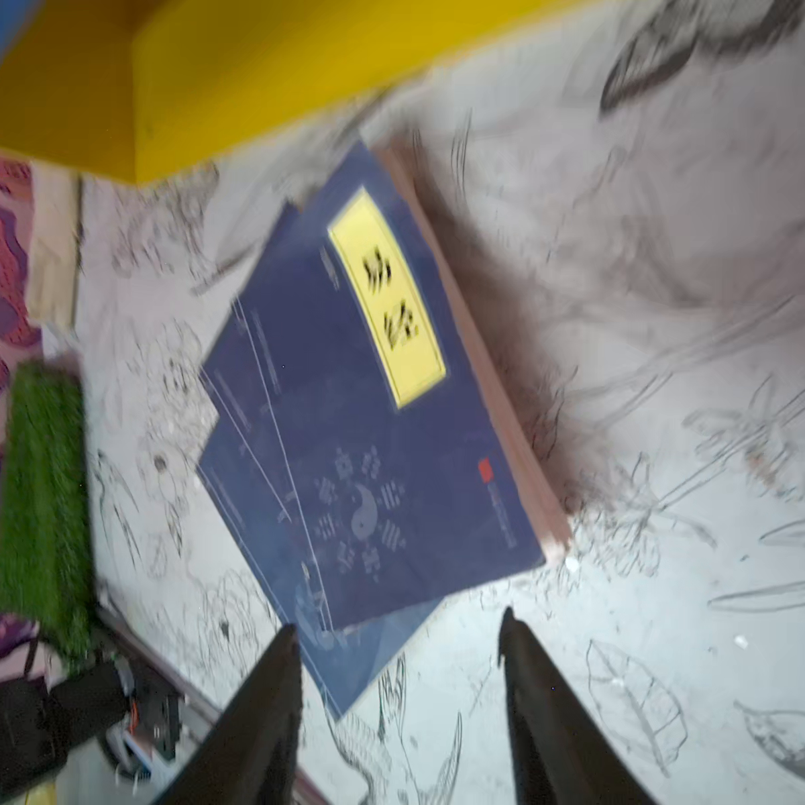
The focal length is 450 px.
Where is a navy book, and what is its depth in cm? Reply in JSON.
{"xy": [413, 526], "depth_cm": 19.5}
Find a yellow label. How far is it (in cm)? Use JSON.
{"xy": [364, 241], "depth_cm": 21.5}
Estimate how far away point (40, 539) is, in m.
0.54
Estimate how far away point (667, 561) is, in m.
0.17
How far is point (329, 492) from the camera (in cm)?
22.8
